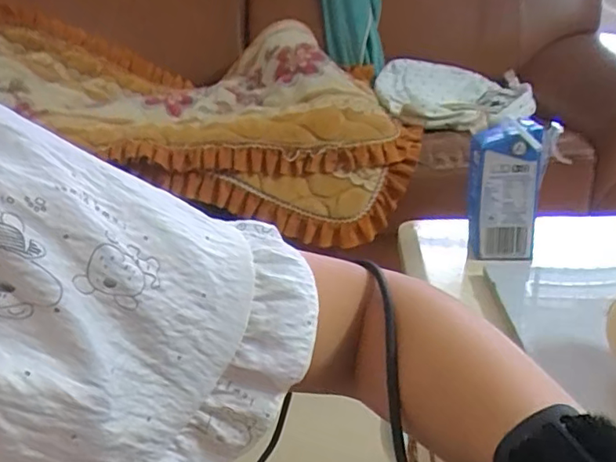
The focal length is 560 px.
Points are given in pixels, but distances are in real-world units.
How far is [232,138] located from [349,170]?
22.9 centimetres

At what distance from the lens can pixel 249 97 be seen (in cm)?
127.3

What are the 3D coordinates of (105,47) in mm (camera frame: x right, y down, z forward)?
(-500, -454, 1392)

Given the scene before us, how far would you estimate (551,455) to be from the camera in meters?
0.182

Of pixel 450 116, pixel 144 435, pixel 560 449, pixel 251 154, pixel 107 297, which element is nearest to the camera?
pixel 560 449

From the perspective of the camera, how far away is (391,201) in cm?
108.7

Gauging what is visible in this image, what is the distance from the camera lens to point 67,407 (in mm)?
199

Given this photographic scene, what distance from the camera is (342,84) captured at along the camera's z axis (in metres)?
1.175

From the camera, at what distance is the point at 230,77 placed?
1.441m

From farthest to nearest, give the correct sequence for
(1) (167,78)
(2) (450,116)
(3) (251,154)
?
1. (1) (167,78)
2. (2) (450,116)
3. (3) (251,154)

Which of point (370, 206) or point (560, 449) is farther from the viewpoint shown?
point (370, 206)

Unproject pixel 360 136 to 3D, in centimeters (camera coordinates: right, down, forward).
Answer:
(10.6, -18.9, 112.6)

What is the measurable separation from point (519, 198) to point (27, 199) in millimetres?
365

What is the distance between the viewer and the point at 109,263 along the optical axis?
209 mm

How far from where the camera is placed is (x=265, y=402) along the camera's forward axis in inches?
10.34

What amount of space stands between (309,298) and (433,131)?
103.9cm

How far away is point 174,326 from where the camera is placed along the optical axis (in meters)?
0.235

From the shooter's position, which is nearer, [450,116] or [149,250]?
[149,250]

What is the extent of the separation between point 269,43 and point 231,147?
1.406 feet

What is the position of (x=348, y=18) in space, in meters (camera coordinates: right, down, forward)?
(0.106, -0.558, 1.477)

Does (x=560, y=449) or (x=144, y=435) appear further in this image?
(x=144, y=435)

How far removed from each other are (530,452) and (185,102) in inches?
45.18

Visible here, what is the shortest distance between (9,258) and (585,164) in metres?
1.139
